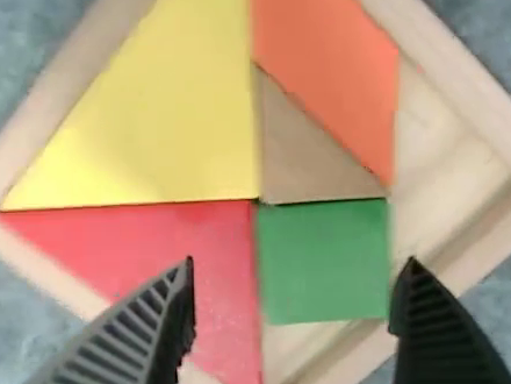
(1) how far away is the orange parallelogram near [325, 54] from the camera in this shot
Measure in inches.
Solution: 5.1 inches
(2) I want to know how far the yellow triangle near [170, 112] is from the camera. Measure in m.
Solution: 0.136 metres
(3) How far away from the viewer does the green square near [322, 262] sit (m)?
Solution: 0.148 metres
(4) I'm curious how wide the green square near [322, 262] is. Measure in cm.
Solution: 3.7 centimetres
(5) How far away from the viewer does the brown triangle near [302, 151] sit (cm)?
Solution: 13.7 centimetres
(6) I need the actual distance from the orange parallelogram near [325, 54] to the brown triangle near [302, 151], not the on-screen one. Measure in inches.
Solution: 1.0 inches
